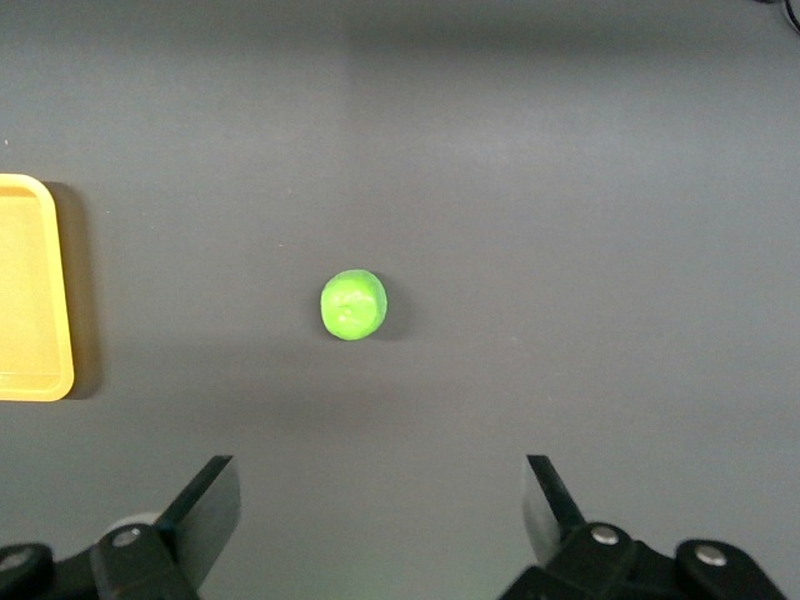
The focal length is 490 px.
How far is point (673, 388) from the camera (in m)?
0.574
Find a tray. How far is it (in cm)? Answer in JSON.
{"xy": [31, 295], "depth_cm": 57.8}
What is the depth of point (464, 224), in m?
0.548
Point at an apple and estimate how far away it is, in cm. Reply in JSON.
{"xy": [354, 305], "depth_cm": 49.7}
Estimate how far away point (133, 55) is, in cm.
52.6
